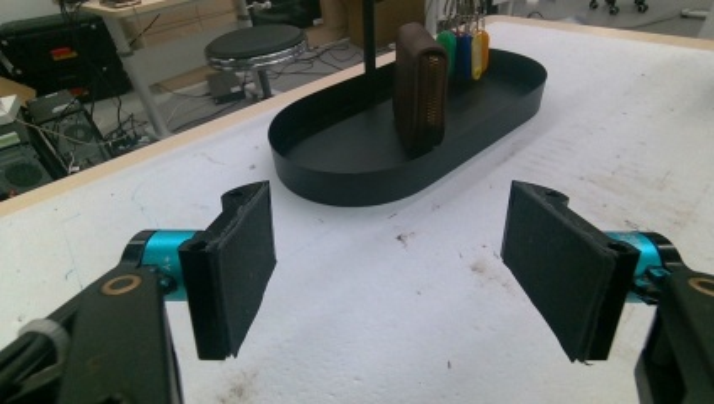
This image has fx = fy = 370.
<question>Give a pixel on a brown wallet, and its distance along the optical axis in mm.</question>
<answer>x=421, y=79, 259 mm</answer>
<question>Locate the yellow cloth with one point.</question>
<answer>I can't see the yellow cloth here.</answer>
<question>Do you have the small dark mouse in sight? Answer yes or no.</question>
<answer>No</answer>
